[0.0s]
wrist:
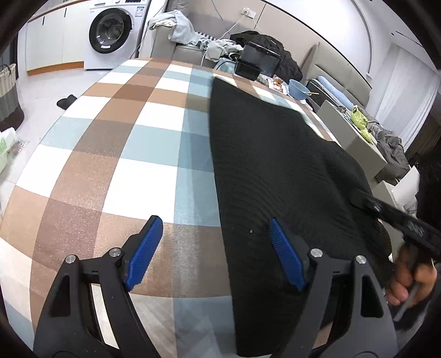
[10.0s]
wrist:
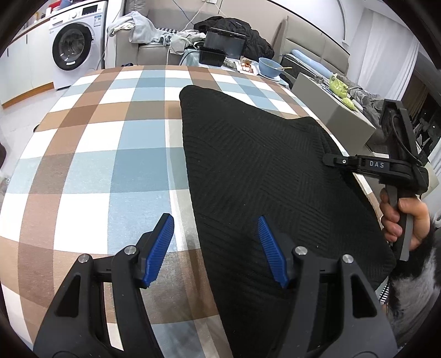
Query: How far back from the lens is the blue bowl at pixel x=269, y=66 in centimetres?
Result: about 90.1cm
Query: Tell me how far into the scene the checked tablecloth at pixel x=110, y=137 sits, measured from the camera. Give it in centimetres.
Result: about 21.5cm
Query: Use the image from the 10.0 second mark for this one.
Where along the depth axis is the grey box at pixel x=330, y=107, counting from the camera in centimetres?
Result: about 58.7cm
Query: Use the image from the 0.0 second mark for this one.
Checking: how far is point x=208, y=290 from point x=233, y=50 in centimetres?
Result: about 165.6cm
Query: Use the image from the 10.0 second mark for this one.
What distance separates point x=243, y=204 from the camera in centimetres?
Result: about 15.6cm
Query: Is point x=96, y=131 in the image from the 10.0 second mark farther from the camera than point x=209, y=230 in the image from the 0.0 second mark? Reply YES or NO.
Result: YES
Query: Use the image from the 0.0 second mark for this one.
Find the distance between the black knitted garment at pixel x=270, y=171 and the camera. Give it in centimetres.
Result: about 21.4cm
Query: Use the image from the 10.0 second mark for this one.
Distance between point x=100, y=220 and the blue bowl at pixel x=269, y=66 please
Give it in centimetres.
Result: about 116.3cm
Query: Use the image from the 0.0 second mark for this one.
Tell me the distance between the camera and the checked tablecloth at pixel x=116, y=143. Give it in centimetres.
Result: about 18.7cm
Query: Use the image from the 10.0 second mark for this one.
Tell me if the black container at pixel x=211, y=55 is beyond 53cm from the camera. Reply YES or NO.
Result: YES
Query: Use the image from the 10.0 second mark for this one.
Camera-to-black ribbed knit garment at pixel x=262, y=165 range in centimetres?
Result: about 19.4cm
